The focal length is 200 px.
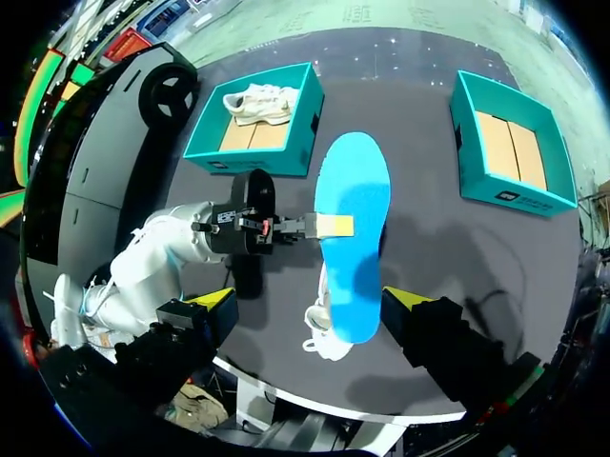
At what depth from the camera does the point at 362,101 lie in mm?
508

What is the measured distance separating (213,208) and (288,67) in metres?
0.47

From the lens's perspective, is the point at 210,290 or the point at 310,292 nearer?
the point at 310,292

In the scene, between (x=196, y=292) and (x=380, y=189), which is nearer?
(x=380, y=189)

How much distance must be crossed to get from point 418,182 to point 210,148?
0.66 metres

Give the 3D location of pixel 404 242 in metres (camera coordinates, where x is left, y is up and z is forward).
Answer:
(-0.211, -0.051, 0.413)

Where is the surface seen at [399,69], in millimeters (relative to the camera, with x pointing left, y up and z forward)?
(-848, 1414, 1367)

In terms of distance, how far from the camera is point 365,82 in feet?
1.70

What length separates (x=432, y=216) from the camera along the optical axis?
1.314 ft

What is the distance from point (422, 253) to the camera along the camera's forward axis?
394mm

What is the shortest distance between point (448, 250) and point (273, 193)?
0.39 metres

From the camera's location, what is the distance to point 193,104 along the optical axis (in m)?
2.17

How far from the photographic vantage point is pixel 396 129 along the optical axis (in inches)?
18.16

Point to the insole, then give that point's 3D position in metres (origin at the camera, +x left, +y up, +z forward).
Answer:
(355, 181), at (-0.052, 0.043, 0.224)

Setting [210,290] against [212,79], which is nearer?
[210,290]

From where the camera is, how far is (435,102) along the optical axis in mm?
433

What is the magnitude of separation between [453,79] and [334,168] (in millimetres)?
1976

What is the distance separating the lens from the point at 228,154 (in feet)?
1.50
